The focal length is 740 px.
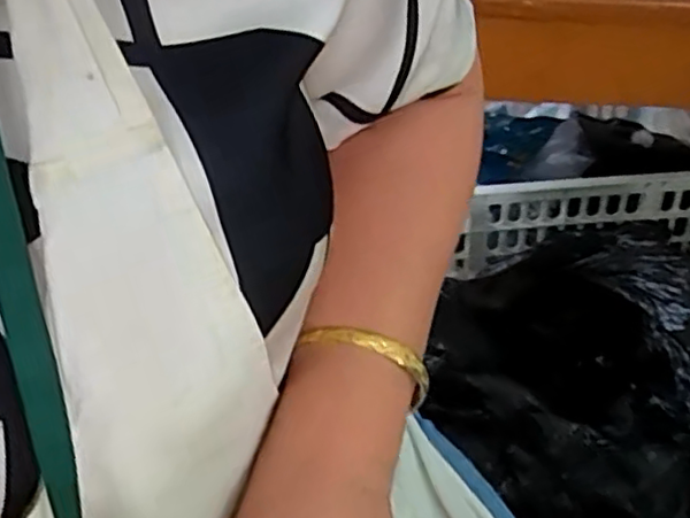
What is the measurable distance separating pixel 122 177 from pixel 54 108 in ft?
0.069

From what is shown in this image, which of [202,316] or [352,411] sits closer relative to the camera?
[202,316]

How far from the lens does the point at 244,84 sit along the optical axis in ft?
0.637

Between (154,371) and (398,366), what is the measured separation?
0.112 meters

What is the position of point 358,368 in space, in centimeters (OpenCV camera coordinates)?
(0.6, 4.0, 28.2)

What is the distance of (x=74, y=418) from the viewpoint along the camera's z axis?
0.197m

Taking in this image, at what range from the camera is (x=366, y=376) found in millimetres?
283

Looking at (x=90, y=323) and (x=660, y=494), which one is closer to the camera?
(x=90, y=323)

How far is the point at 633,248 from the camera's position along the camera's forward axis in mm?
728

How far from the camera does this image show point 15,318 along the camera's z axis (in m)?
0.178

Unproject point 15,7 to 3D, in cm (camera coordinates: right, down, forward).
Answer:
(-6.6, -5.1, 15.5)

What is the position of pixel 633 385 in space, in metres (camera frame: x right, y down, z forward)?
(0.284, 0.125, 0.721)

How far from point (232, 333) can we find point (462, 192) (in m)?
0.158

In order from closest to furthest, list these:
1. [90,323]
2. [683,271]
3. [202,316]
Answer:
[90,323], [202,316], [683,271]

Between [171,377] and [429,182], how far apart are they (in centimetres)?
16.4

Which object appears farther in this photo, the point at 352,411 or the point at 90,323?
the point at 352,411

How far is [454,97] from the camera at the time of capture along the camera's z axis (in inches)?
13.21

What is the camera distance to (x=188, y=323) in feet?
0.664

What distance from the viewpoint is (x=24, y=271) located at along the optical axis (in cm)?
17.6

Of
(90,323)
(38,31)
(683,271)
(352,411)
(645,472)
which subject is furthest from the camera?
(683,271)

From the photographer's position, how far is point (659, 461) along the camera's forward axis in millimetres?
590

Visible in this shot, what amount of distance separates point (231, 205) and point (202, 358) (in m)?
0.045
